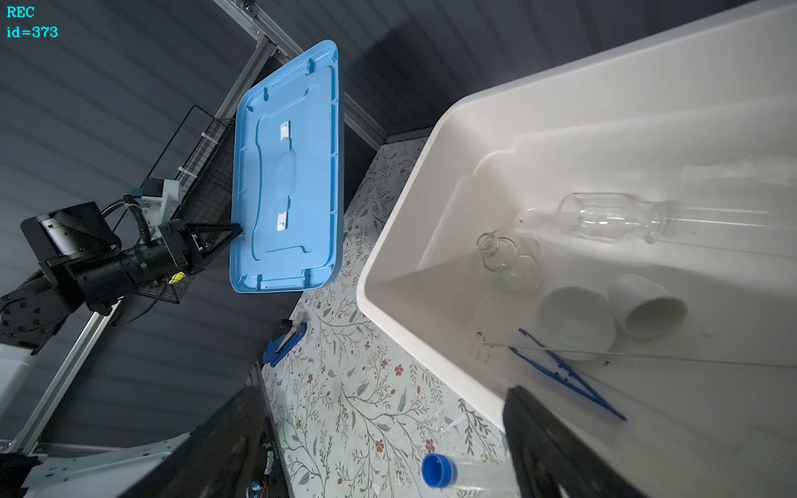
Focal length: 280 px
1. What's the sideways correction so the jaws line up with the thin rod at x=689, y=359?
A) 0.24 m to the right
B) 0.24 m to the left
A
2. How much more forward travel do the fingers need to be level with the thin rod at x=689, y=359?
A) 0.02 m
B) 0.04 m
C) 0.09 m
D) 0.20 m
C
